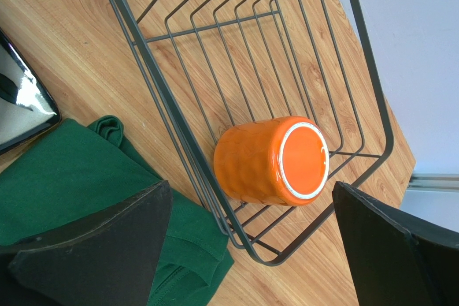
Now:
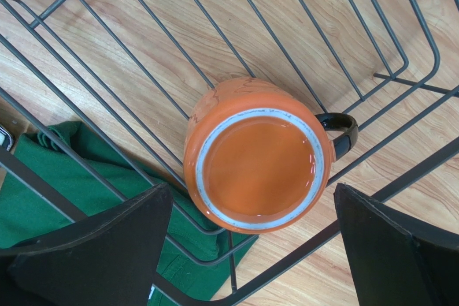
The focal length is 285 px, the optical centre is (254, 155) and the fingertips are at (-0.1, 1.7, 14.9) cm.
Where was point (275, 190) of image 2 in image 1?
[308, 175]
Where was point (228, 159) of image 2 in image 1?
[291, 149]
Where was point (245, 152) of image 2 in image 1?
[299, 148]
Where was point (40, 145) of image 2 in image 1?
[92, 130]
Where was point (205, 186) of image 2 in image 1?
[281, 162]
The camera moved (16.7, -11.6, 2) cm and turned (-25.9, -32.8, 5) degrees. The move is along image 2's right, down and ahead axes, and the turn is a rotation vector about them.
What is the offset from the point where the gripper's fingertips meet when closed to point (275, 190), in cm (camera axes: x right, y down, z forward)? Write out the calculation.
Match in image 1: (308, 175)
Lens distortion: small
Without the rotation = (308, 175) rotated by (25.9, 32.8, -5) degrees = (542, 0)
Shift in x = 542 - 275 = 267 px
Pixels from centre = 542 - 254 = 288 px
Depth = (focal length · move right - pixels from centre · move ahead) / shift = (285 · 16.7 - 288 · 2) / 267 = (4759.5 - 576) / 267 = 4183.5 / 267 = 15.7 cm
Right of the camera = (x - centre x) · depth / focal length = (275 - 254) · 15.7 / 285 = 1.2 cm
Down from the camera = (y - centre y) · depth / focal length = (190 - 155) · 15.7 / 285 = 1.9 cm
From the fingertips = (right, down, depth) - fingertips = (1.2, 1.9, 15.7) - (-0.1, 1.7, 14.9) = (1.3, 0.2, 0.8) cm
Would the fingertips close on that exact spot? yes
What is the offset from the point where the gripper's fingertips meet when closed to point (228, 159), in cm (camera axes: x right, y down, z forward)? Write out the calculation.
Match in image 1: (291, 149)
Lens distortion: small
Without the rotation = (291, 149) rotated by (25.9, 32.8, -5) degrees = (514, -37)
Shift in x = 514 - 228 = 286 px
Pixels from centre = 514 - 254 = 260 px
Depth = (focal length · move right - pixels from centre · move ahead) / shift = (285 · 16.7 - 260 · 2) / 286 = (4759.5 - 520) / 286 = 4239.5 / 286 = 14.8 cm
Right of the camera = (x - centre x) · depth / focal length = (228 - 254) · 14.8 / 285 = -1.4 cm
Down from the camera = (y - centre y) · depth / focal length = (159 - 155) · 14.8 / 285 = 0.2 cm
From the fingertips = (right, down, depth) - fingertips = (-1.4, 0.2, 14.8) - (-0.1, 1.7, 14.9) = (-1.3, -1.5, -0.1) cm
Would the fingertips close on that exact spot? maybe
